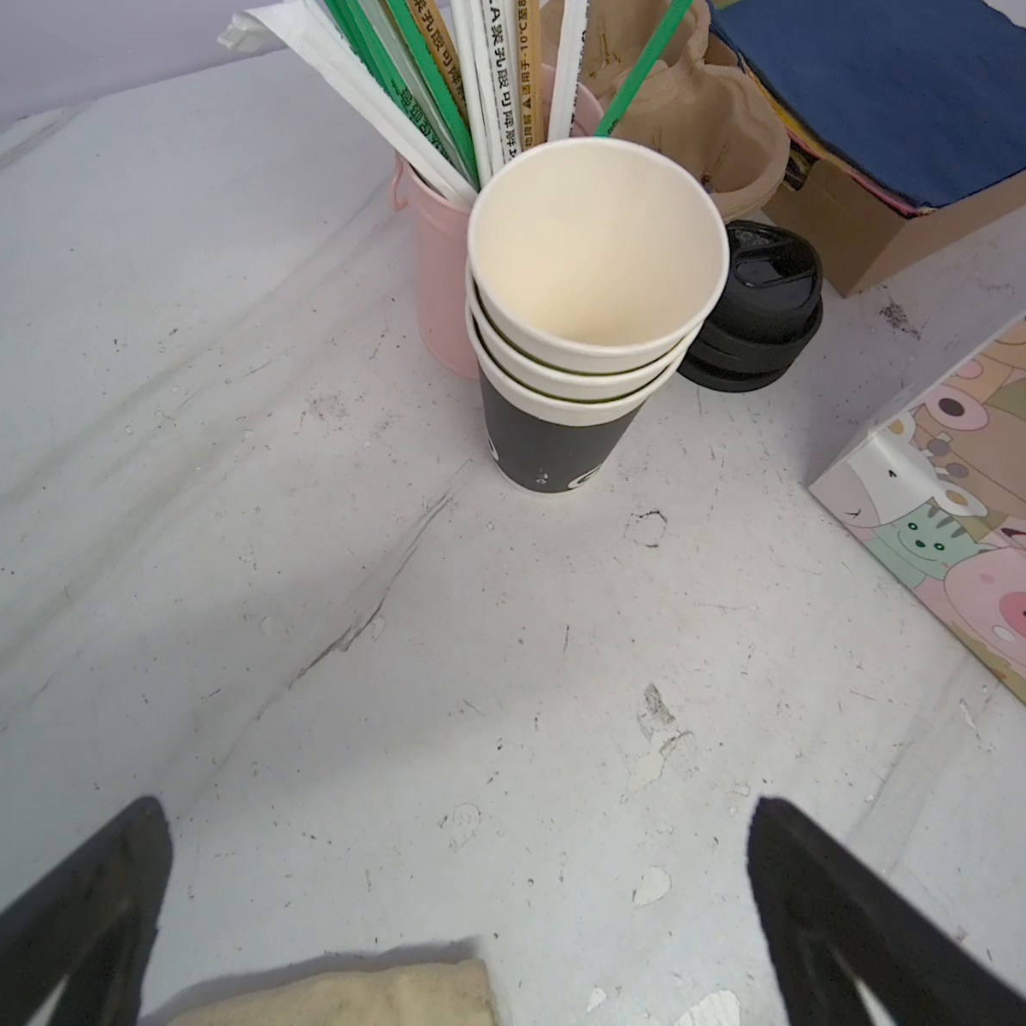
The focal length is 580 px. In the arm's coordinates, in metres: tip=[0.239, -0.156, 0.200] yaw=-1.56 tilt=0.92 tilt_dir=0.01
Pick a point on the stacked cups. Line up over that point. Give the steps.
Stacked cups: at (585, 294)
Going straight down, the gripper lands at: (470, 812)
Gap right in the picture ≈ 0.051 m
Gap up in the picture ≈ 0.192 m
Picture right, in the arm's axes = (cos(yaw), sin(yaw)) = (cos(-1.56), sin(-1.56)) = (0.011, -1.000)
Picture up, in the arm's axes = (-sin(yaw), cos(yaw)) = (1.000, 0.011)
Move = gap right * picture right + gap up * picture up = 0.051 * (0.011, -1.000) + 0.192 * (1.000, 0.011) = (0.193, -0.049) m
New position = tip + move = (0.239, -0.156) + (0.193, -0.049) = (0.432, -0.205) m
Distance to move = sqrt(0.193^2 + (-0.049)^2) = 0.199 m
Lined up before moving (within 0.02 m)? 0.199 >= 0.02, so no
